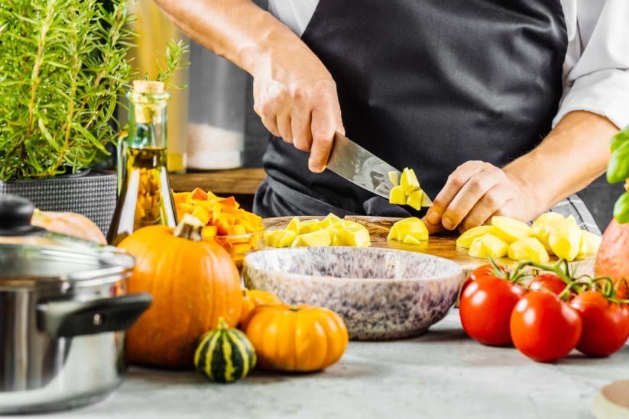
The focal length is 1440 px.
**Question:** How wide is the small orange pumpkin at [179, 291], so I know how far to open the claw? A rough figure will do.
**Answer:** Approximately 0.1 m.

**Question:** What distance separates the speckled stone bowl at [360, 286] from the camera? A rough figure will do.
**Answer:** Approximately 1.3 m.

**Question:** Sanity check: how long is the speckled stone bowl at [360, 286] really? A rough figure will do.
**Answer:** Approximately 0.2 m.

